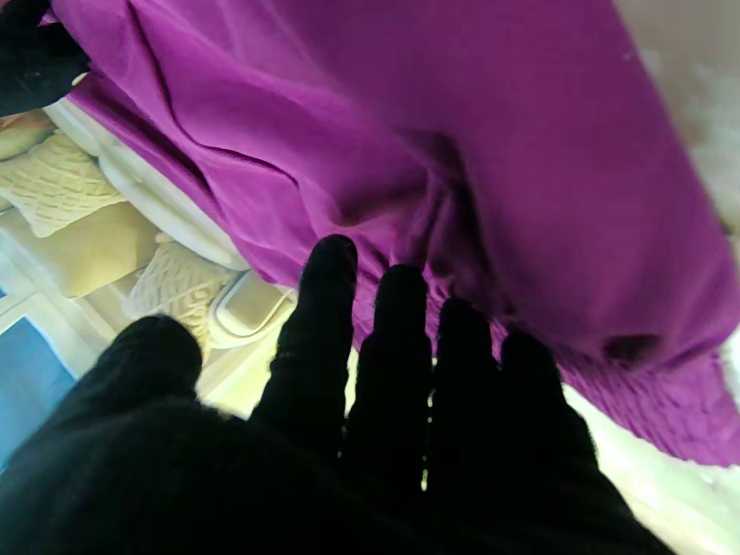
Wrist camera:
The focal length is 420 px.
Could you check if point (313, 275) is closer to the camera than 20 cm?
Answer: yes
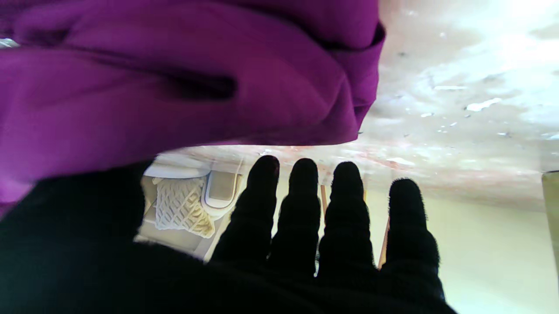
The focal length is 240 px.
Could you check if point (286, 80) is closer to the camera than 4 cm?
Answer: no
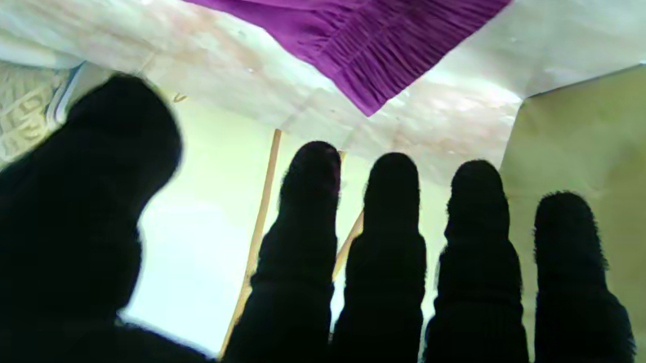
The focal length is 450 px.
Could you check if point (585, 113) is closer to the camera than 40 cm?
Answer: yes
